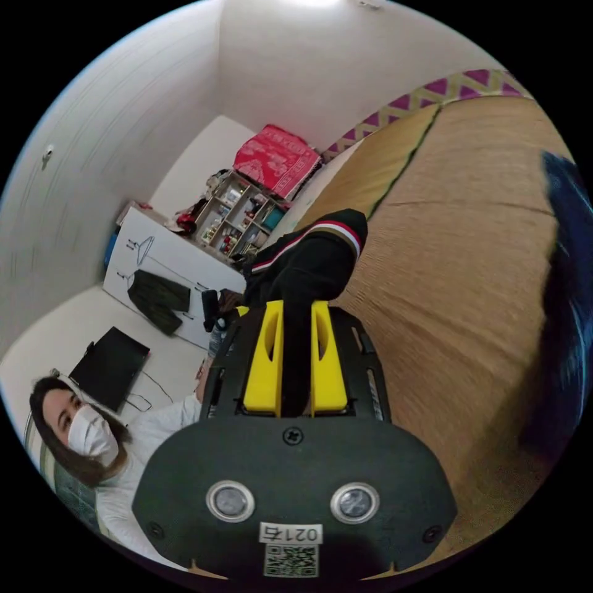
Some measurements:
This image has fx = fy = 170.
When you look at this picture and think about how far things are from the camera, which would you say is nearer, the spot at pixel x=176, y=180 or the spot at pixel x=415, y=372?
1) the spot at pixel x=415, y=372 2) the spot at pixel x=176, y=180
1

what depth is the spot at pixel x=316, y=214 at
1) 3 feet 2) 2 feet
1

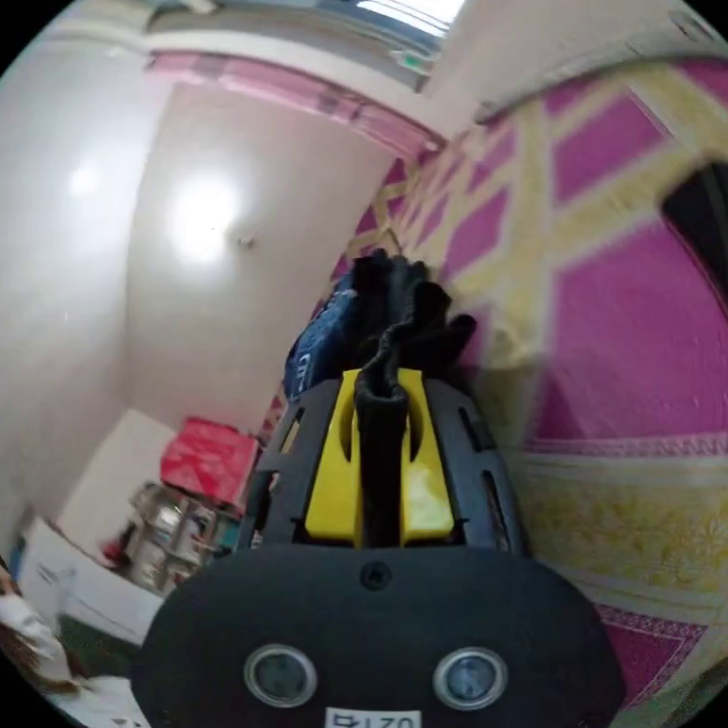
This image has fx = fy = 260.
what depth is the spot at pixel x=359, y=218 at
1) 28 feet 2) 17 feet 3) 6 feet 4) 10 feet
3

